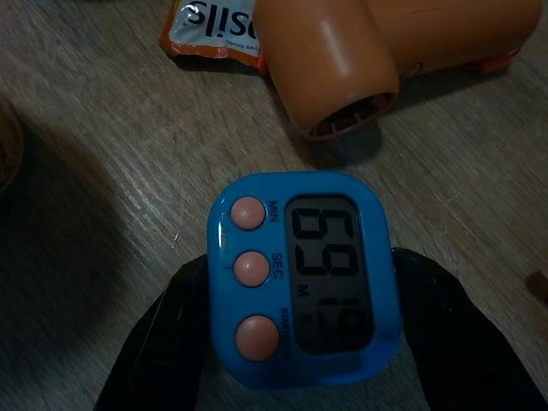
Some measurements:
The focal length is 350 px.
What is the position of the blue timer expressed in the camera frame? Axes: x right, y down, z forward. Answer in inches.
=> (0.3, 1.1, 3.6)
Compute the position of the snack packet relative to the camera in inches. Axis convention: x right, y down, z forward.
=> (-1.0, -2.8, 5.6)
